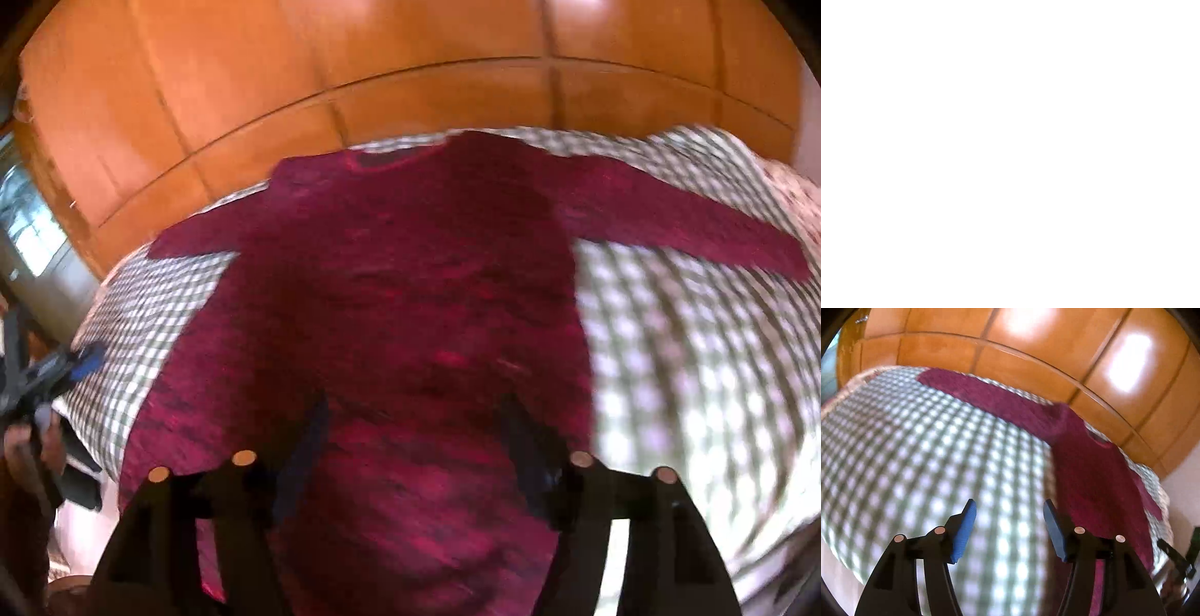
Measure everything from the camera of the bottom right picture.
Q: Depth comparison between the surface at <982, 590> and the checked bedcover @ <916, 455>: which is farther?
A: The checked bedcover @ <916, 455> is more distant.
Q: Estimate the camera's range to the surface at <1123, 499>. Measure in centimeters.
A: Approximately 27.9 cm.
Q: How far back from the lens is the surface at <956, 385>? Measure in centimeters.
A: 30.5 cm from the camera.
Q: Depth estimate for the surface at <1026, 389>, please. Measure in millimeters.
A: It's roughly 481 mm from the lens.
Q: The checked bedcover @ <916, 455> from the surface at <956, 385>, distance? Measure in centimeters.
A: It comes to 23.1 cm.
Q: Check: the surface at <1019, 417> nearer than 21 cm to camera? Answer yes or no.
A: No
